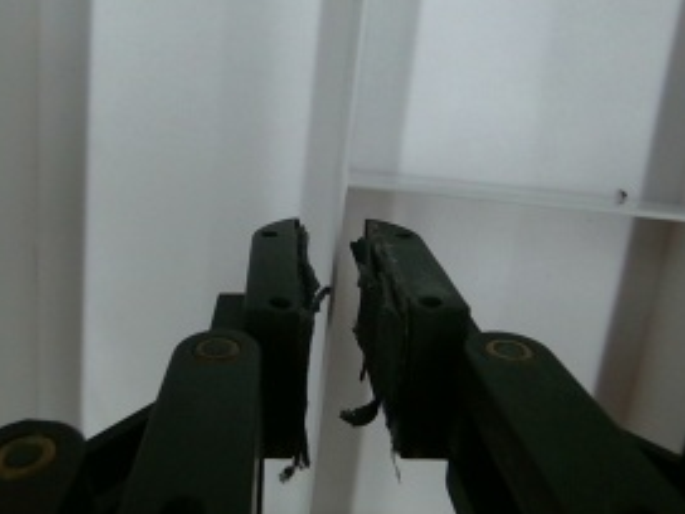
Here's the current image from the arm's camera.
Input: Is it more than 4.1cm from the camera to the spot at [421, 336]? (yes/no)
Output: yes
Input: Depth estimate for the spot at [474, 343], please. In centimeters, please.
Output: 7.5cm
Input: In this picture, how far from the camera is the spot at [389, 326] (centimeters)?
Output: 8.5cm
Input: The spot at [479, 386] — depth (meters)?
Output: 0.069m
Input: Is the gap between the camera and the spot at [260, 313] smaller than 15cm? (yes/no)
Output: yes
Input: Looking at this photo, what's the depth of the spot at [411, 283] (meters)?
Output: 0.084m
